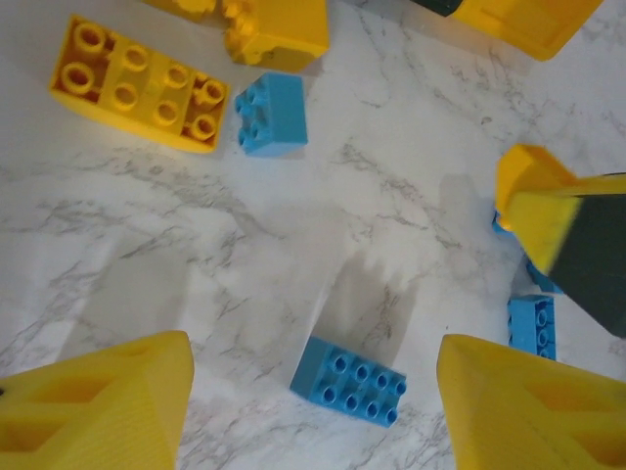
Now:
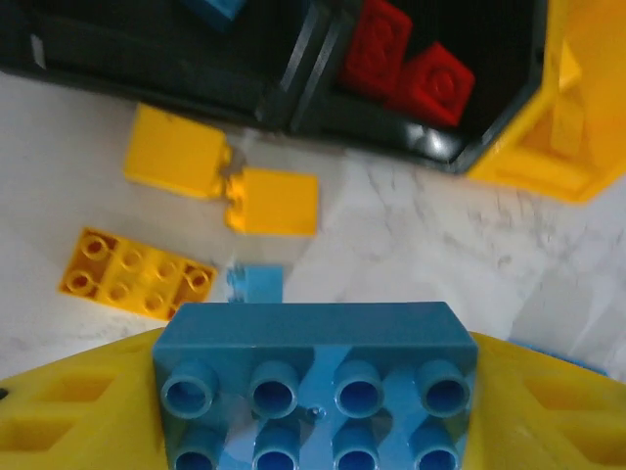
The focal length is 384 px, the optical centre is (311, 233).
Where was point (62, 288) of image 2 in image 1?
[56, 86]
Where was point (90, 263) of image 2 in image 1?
[87, 59]
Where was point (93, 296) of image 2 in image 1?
[95, 100]
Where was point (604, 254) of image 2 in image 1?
[563, 123]
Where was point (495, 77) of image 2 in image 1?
out of view
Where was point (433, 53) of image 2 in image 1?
out of view
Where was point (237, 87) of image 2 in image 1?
out of view
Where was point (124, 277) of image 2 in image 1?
[130, 77]
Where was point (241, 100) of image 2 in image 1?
out of view
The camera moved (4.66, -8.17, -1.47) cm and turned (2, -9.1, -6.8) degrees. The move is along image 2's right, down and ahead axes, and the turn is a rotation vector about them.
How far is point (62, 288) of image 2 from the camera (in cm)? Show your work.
Match in image 1: (56, 86)
Lens distortion: small
Corrected for the turn = (56, 86) rotated by (-2, 9.1, 6.8) degrees = (155, 89)
Disparity in y = 89 − 288 = -199 px
Pixels from centre = 89 − 233 = -144 px
Depth = (focal length × move down − pixels from centre × move ahead) / disparity = (384 × (-8.17) − (-144) × (-1.47)) / (-199) = (-3137.28 − 211.68) / (-199) = -3348.96 / (-199) = 16.8 cm
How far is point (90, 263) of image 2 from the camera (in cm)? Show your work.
Match in image 1: (87, 59)
Lens distortion: small
Corrected for the turn = (87, 59) rotated by (-2, 9.1, 6.8) degrees = (184, 67)
Disparity in y = 67 − 263 = -196 px
Pixels from centre = 67 − 233 = -166 px
Depth = (focal length × move down − pixels from centre × move ahead) / disparity = (384 × (-8.17) − (-166) × (-1.47)) / (-196) = (-3137.28 − 244.02) / (-196) = -3381.3 / (-196) = 17.3 cm
